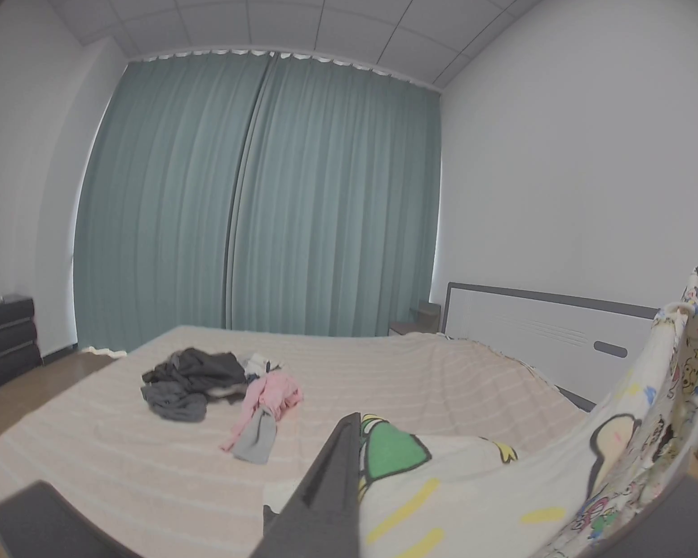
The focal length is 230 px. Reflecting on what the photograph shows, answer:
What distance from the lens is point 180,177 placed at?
1.568 metres

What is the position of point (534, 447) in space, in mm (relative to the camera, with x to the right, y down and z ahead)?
(521, 469, 435)

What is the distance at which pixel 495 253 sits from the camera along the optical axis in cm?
133.1

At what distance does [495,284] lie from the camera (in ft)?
4.315

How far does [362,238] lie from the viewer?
6.268 feet

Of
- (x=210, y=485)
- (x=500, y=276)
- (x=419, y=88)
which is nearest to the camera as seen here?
(x=210, y=485)

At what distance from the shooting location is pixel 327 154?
1818mm

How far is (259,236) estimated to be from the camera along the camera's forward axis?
1.726 metres

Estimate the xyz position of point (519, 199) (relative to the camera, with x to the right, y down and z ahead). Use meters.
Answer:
(1.009, -0.498, 1.158)

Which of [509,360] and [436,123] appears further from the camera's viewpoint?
[436,123]

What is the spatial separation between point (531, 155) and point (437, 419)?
4.858 feet

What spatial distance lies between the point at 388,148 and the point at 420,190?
1.580 ft

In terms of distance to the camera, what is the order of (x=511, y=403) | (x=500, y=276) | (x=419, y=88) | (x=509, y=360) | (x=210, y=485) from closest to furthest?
(x=210, y=485) < (x=511, y=403) < (x=509, y=360) < (x=500, y=276) < (x=419, y=88)

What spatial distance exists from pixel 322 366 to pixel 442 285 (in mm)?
1317

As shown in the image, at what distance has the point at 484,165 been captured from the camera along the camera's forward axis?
1.465 m

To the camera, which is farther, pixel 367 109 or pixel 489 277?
pixel 367 109

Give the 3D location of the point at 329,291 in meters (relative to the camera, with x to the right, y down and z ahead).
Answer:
(-0.158, 0.100, 1.846)

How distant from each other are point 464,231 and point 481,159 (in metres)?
0.574

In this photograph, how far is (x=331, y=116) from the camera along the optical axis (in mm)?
1817

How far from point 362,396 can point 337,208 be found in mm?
1464

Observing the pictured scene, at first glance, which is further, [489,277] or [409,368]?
[489,277]

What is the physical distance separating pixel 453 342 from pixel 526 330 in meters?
0.420

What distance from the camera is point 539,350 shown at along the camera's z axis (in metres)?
0.903
